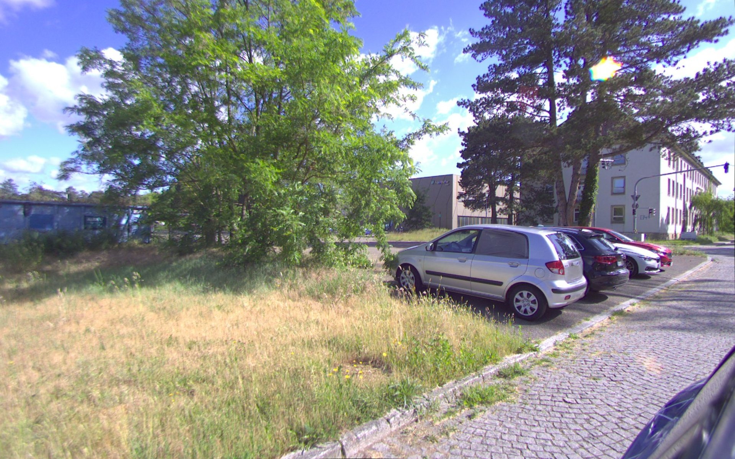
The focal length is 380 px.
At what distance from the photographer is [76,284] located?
7232 mm

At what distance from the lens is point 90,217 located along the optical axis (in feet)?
45.6

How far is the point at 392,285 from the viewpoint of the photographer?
335 inches

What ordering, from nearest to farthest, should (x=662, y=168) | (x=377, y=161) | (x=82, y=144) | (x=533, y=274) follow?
(x=533, y=274)
(x=377, y=161)
(x=82, y=144)
(x=662, y=168)

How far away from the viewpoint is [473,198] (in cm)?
5204

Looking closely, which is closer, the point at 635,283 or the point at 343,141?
the point at 343,141

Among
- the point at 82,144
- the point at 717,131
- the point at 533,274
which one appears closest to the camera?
the point at 533,274

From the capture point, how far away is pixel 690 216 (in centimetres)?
5761

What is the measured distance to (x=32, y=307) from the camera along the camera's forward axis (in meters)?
5.61

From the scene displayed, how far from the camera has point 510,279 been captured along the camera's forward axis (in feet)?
20.8

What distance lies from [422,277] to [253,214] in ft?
15.8

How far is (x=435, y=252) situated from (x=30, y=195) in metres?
15.6

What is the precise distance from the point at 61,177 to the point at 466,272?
34.8 feet

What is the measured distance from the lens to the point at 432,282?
24.6ft

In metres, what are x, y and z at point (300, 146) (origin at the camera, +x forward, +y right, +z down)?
(9.52, -1.56, -1.90)

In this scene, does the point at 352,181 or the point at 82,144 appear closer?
the point at 352,181

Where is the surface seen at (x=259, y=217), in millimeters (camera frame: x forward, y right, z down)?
(9754, -2642, -193)

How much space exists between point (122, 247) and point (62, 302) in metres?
8.10

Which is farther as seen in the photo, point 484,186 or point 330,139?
point 484,186

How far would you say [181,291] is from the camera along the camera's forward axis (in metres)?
6.82

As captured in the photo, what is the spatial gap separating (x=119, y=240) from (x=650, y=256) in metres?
16.7

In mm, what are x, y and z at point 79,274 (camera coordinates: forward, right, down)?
(7898, -5892, 985)

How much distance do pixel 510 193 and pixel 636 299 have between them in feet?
147
